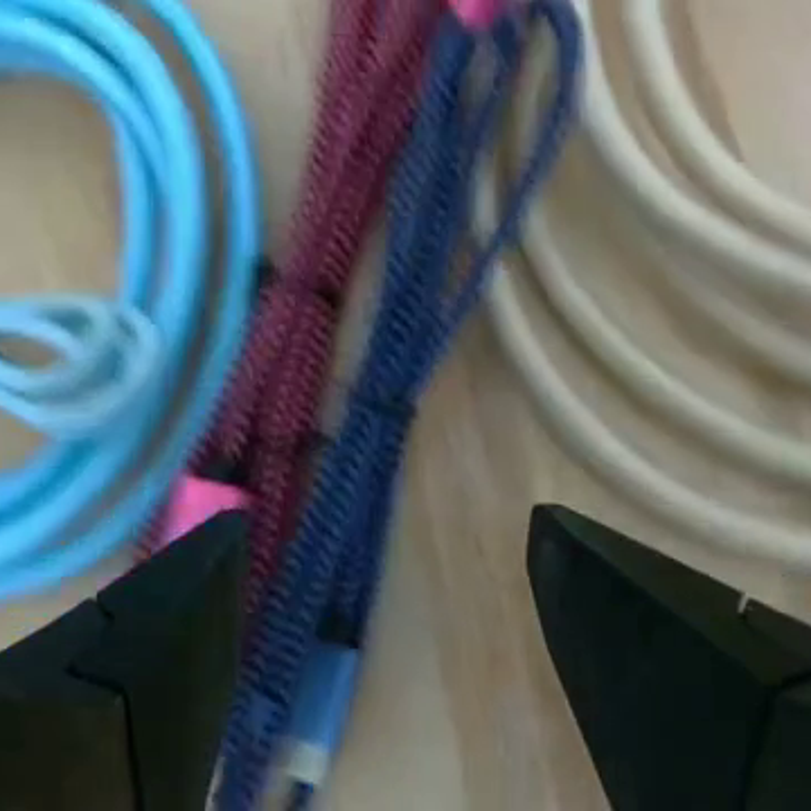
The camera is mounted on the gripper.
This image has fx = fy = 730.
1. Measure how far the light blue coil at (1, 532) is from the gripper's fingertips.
The separation between the fingertips and the light blue coil at (1, 532) measures 76 millimeters.
